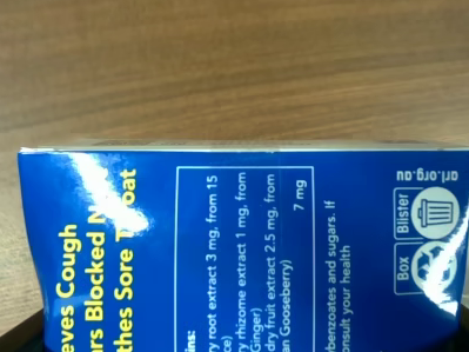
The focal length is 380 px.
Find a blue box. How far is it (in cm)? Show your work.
Location: (233, 254)
Edges: (32, 254), (464, 254)
Span in pixels = 464 - 32 = 432 px
Real span: about 7.4 cm
Distance = focal length * real span / span in pixels = 380 * 7.4 / 432 = 6.5 cm
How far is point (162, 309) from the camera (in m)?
0.06
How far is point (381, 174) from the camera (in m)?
0.07
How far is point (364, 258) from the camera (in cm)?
6.5
